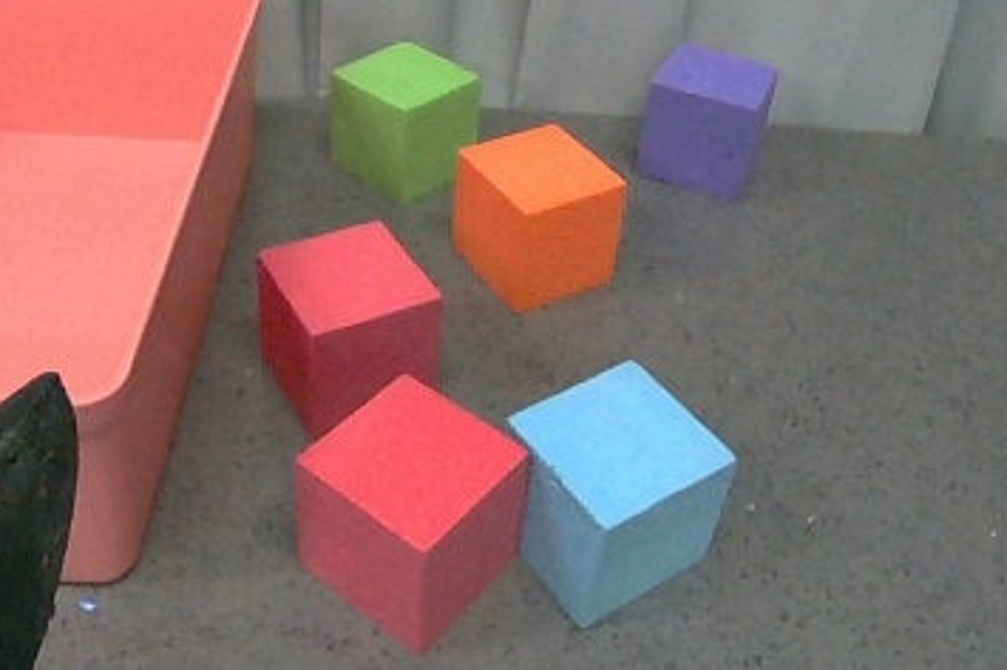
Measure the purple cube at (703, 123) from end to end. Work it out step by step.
True size ≈ 8.3 cm
Edges: (687, 189), (721, 51)
Size in pixels = √((721 − 687)² + (189 − 51)²) = 142 px
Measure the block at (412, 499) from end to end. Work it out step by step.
True size ≈ 7.9 cm
Edges: (340, 592), (477, 418)
Size in pixels = √((477 − 340)² + (592 − 418)²) = 221 px
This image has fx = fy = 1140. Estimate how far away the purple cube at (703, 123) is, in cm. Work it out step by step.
Depth = focal length × true size / size in pixels = 1140 × 8.3 / 142 = 66.6 cm
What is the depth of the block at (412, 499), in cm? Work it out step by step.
Depth = focal length × true size / size in pixels = 1140 × 7.9 / 221 = 40.8 cm
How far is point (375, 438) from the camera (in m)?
0.404
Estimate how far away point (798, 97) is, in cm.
72.7
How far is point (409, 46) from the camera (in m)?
0.672
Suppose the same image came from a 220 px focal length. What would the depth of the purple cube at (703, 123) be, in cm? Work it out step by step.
Depth = focal length × true size / size in pixels = 220 × 8.3 / 142 = 12.9 cm
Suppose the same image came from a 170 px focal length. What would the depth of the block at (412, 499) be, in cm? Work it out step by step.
Depth = focal length × true size / size in pixels = 170 × 7.9 / 221 = 6.1 cm
